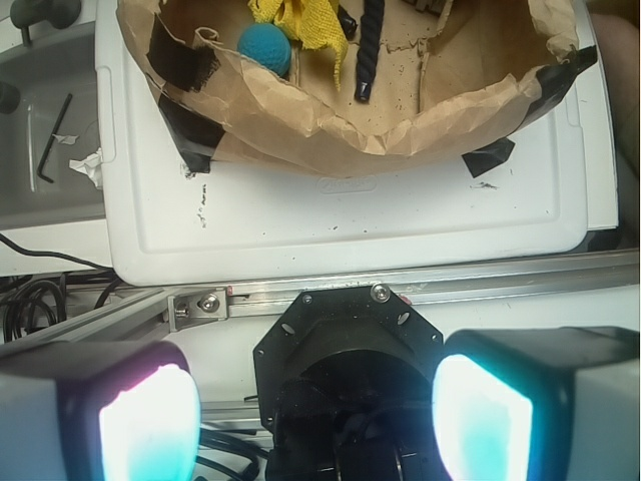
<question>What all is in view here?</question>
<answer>A paper bag with a blue ball, a yellow cloth and a black twisted item in it, a white lid, a grey bin with a hex key, metal rails, cables and the gripper.</answer>
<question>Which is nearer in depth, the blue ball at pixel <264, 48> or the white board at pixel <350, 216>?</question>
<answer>the blue ball</answer>
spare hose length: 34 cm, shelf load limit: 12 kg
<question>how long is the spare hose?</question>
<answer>The spare hose is 34 cm long.</answer>
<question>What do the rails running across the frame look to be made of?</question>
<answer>They look like aluminium.</answer>
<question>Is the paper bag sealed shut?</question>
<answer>No, its top is wide open.</answer>
